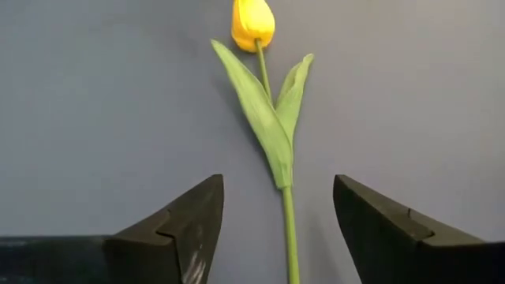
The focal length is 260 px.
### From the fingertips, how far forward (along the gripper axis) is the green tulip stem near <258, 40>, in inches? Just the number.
4.3

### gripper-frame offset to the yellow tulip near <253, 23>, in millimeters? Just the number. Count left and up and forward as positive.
[13, 72, 107]

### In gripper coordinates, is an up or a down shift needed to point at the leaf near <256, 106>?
up

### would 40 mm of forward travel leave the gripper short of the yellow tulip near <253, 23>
yes

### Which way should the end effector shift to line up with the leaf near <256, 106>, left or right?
left

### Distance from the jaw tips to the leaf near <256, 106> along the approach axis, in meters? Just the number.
0.061

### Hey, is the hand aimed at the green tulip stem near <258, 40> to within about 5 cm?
no

